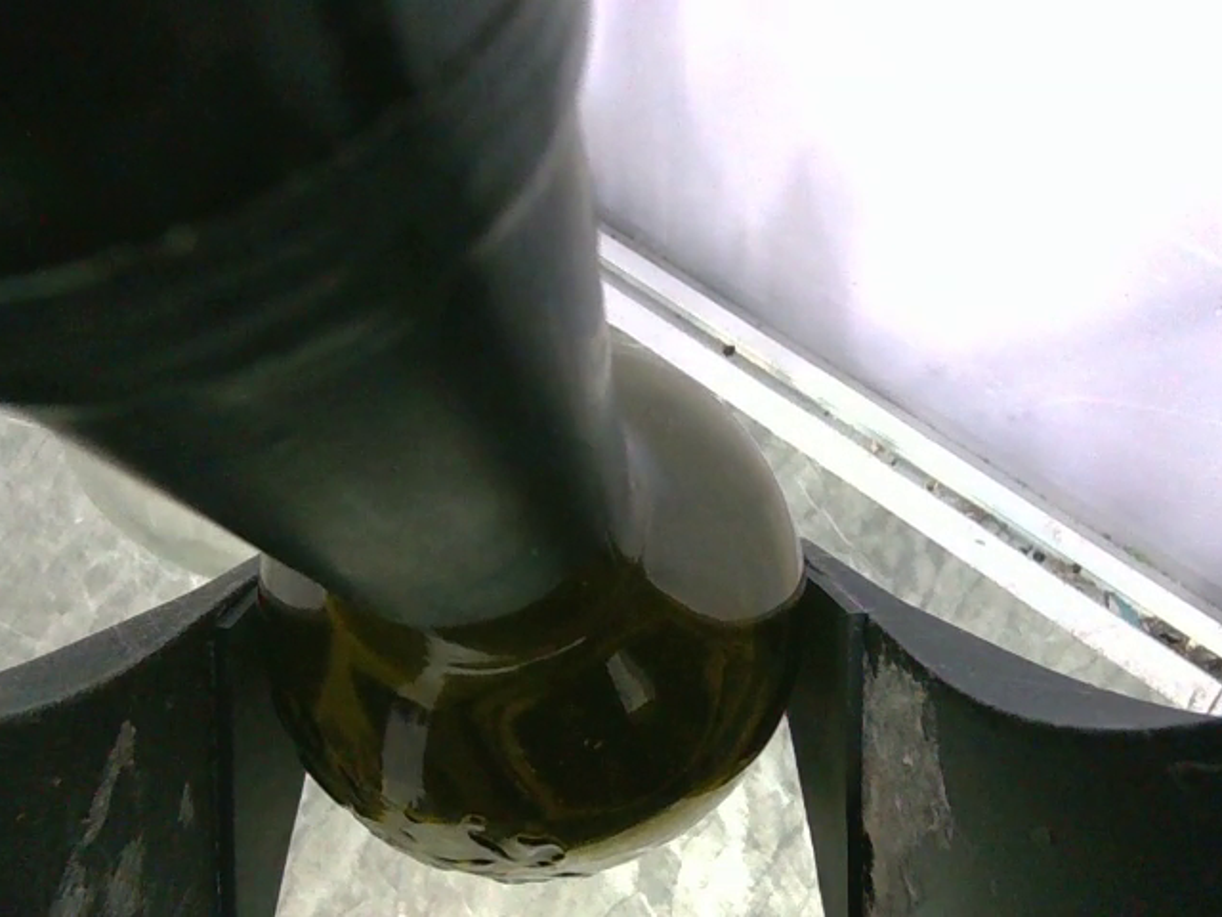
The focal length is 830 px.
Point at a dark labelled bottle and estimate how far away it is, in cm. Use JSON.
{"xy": [531, 736], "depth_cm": 9.6}
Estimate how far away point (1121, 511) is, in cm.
30.3
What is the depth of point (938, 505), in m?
0.30
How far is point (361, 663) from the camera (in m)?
0.10
